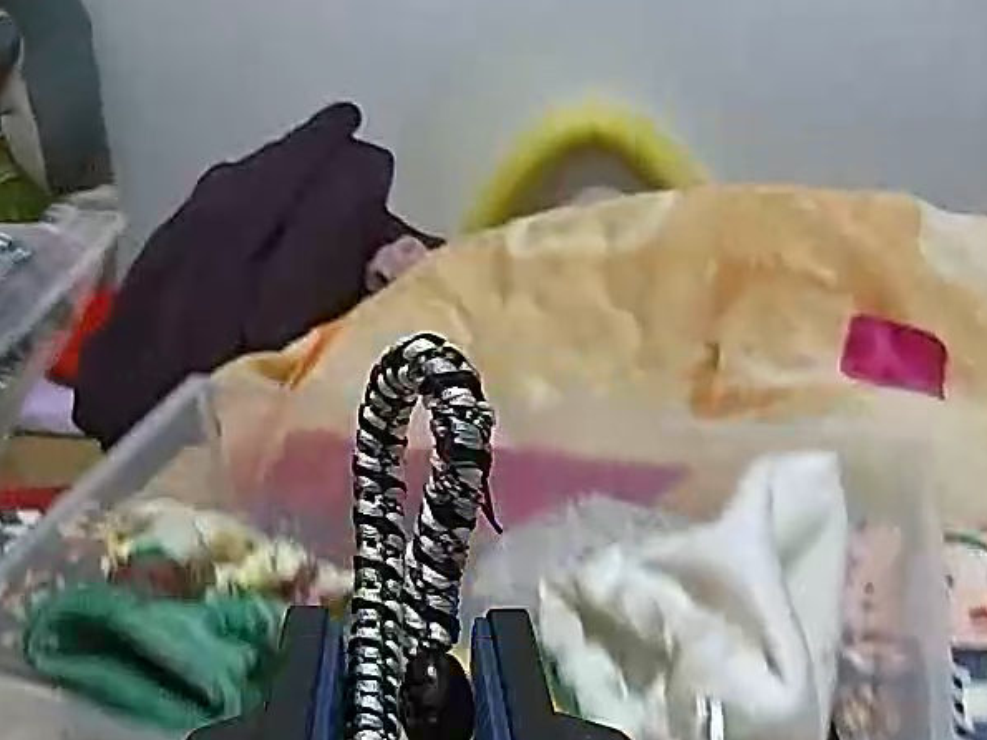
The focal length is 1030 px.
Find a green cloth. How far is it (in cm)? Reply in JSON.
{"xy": [160, 661], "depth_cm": 22.9}
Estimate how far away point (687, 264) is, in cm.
81.7
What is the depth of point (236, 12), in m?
1.688
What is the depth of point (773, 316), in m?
0.759
